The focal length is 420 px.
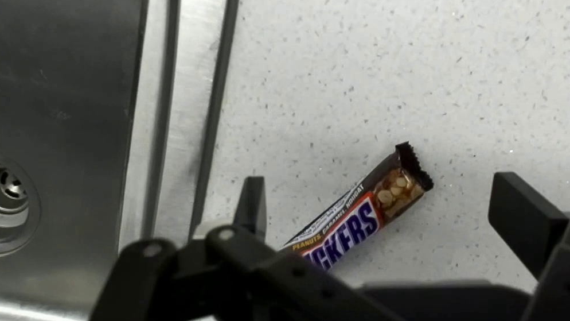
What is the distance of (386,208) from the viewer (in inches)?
9.48

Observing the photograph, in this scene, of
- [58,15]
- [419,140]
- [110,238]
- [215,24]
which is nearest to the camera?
[215,24]

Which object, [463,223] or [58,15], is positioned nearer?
[463,223]

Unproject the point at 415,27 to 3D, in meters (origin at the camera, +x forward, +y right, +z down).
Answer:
(0.233, 0.074, -0.076)

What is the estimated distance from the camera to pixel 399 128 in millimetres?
252

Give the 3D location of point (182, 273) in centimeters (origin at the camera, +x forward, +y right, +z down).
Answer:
(10.9, -2.6, 2.9)

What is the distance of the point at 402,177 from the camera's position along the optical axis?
9.40 inches

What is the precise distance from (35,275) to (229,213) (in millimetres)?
292

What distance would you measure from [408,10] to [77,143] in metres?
0.318

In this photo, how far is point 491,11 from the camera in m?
0.230

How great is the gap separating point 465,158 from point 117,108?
0.969 ft

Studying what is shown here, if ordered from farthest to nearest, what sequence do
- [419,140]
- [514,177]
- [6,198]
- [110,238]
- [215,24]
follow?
[6,198] → [110,238] → [419,140] → [215,24] → [514,177]

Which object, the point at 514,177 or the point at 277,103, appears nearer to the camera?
the point at 514,177

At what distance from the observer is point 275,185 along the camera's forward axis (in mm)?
265

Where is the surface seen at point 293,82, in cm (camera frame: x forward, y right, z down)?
(24.5, 0.5, -4.6)

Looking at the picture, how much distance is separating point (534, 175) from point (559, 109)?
43mm

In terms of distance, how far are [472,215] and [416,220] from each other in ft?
0.120

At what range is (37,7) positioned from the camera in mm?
357

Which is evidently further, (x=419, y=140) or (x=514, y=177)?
(x=419, y=140)

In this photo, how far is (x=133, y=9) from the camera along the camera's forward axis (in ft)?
1.161

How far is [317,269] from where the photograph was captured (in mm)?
92

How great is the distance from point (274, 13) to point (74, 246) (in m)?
0.333

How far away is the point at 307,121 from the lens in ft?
0.827
